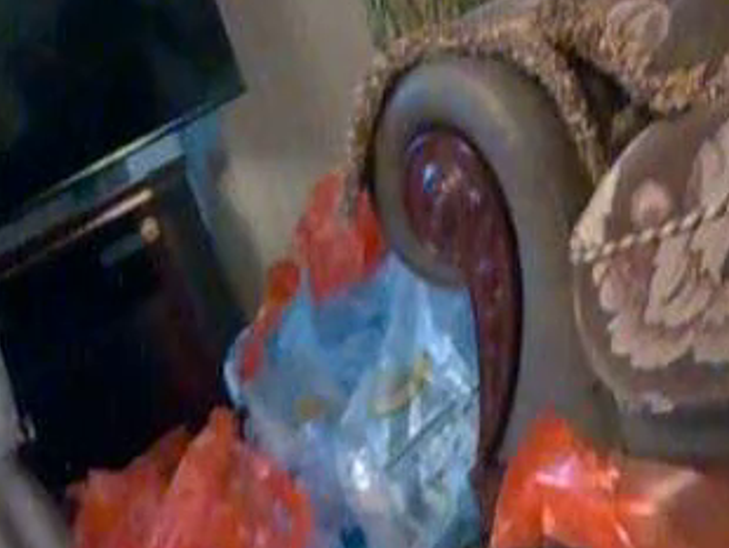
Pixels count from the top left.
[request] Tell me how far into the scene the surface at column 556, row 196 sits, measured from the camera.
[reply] Approximately 88.8 cm.
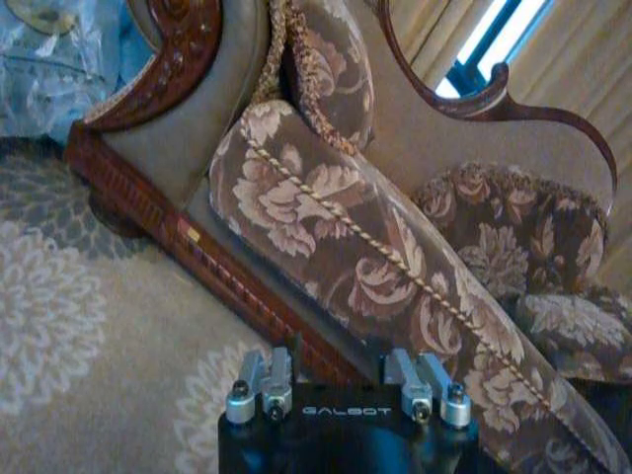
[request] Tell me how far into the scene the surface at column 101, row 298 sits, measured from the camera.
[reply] Approximately 68.8 cm.
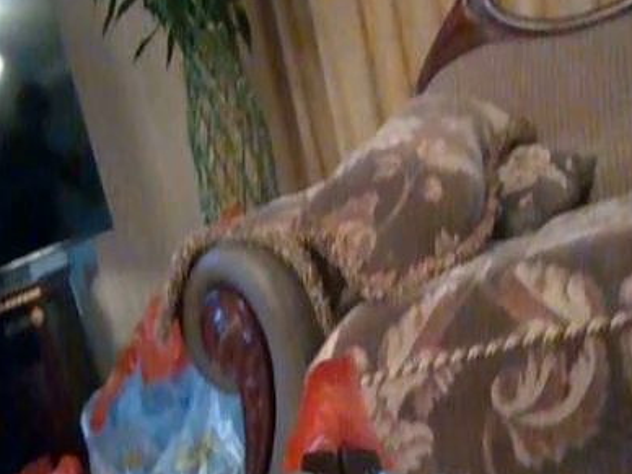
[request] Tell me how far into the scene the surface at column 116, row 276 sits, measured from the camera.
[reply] Approximately 244.9 cm.
